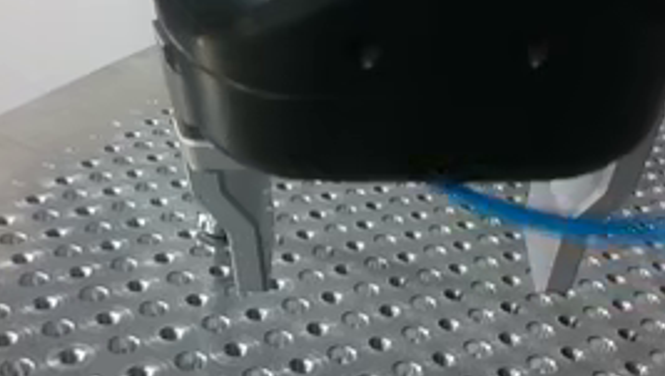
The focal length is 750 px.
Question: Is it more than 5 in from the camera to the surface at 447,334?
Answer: yes

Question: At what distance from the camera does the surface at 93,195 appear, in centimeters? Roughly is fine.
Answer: 30 cm

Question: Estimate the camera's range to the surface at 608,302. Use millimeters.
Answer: 274 mm

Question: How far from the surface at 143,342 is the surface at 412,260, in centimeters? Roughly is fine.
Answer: 11 cm

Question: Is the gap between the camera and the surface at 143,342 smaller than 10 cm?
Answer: no

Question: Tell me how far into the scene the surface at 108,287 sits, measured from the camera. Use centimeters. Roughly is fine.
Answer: 24 cm

